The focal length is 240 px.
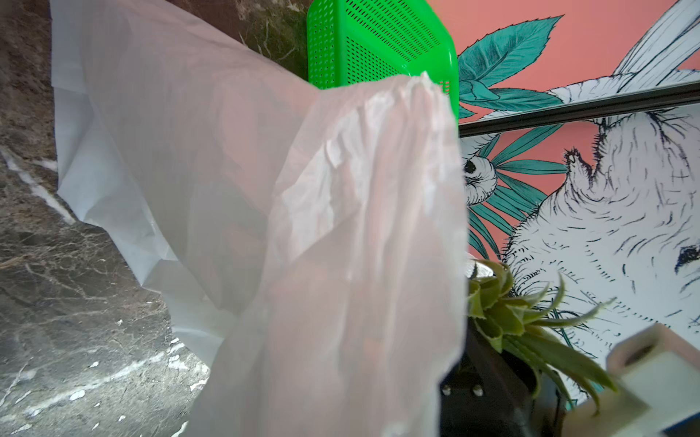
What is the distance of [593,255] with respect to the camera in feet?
1.882

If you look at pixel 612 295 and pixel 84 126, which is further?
pixel 612 295

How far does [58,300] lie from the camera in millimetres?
183

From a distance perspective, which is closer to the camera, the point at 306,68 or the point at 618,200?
the point at 306,68

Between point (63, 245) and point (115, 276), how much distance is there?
0.040m

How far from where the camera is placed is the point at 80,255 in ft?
0.627

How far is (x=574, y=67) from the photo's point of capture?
532 millimetres

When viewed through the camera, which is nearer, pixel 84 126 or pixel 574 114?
pixel 84 126

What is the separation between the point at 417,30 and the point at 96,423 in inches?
24.83

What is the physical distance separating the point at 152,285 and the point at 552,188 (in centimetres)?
85.0

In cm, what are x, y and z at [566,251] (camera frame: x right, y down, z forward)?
(55.0, 9.1, 60.6)

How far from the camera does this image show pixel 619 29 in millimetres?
440

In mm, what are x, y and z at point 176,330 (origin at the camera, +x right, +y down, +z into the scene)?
(-162, 108, 238)

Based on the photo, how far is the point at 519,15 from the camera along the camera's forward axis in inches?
17.45

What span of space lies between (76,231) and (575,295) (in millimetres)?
866

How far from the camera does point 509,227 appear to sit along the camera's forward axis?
69.3cm

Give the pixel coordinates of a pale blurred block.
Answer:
[643,378]

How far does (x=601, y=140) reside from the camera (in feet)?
1.987
